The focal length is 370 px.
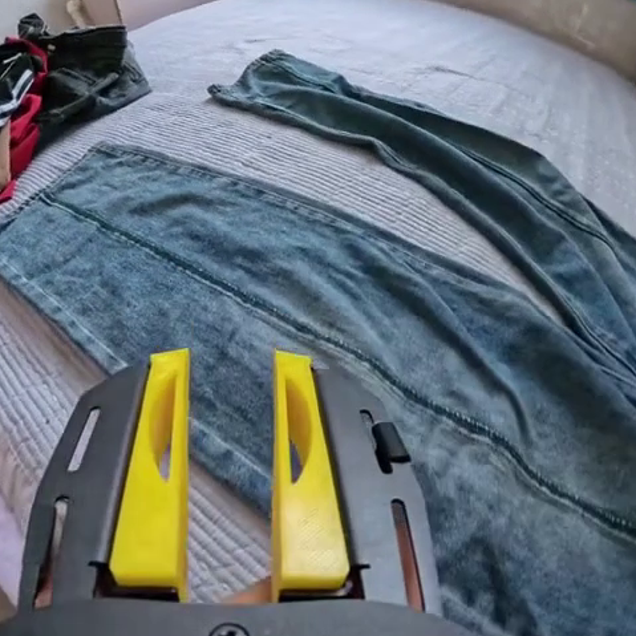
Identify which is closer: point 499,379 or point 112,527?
point 112,527

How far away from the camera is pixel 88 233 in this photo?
0.37m

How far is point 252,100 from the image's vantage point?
576mm

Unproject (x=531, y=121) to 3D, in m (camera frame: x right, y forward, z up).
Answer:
(0.446, 0.651, 0.393)

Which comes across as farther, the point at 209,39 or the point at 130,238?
the point at 209,39

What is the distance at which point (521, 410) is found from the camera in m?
0.27

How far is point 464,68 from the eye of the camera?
79.6cm

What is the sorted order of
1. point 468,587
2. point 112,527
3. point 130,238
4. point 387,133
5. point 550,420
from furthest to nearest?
point 387,133
point 130,238
point 550,420
point 468,587
point 112,527

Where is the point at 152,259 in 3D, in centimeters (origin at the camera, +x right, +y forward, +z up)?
(-16.5, 34.9, 6.2)

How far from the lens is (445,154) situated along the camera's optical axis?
47.0 cm

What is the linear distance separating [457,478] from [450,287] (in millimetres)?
180

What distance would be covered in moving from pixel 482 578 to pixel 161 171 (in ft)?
1.80

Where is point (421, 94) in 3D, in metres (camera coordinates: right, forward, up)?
(0.218, 0.662, 0.431)

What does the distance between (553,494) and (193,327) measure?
316 millimetres

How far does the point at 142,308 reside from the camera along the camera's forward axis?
1.023 feet

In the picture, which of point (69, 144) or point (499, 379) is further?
point (69, 144)

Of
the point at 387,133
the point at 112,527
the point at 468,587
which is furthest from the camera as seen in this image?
the point at 387,133

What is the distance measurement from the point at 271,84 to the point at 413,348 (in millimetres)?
560

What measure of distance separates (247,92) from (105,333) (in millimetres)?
524

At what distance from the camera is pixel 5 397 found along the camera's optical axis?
0.25 metres

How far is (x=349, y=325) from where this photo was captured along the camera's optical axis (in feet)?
1.02

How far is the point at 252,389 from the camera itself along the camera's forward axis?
276mm

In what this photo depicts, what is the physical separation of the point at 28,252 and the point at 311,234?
0.33 metres
